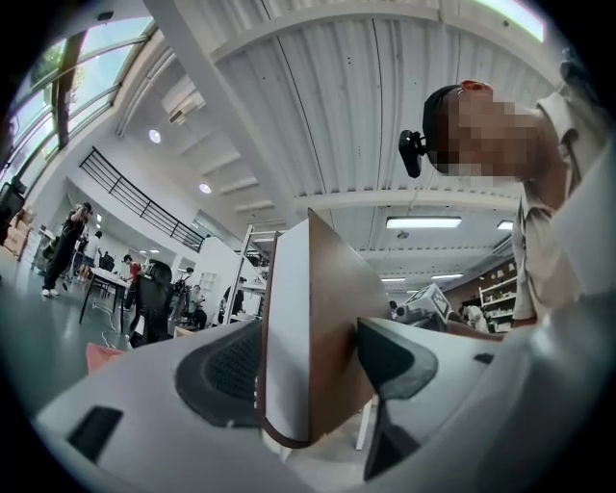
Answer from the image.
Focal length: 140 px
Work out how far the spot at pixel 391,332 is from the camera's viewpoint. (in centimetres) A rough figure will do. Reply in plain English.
The range from the camera to the spot at pixel 391,332 is 8 centimetres.
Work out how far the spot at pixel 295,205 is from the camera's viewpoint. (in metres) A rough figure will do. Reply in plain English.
The spot at pixel 295,205 lies at roughly 2.13 metres from the camera.
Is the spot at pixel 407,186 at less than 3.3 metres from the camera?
yep
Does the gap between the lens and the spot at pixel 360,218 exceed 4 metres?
nope
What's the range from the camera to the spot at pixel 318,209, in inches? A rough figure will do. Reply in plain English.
Measured from the camera, the spot at pixel 318,209 is 83 inches away.
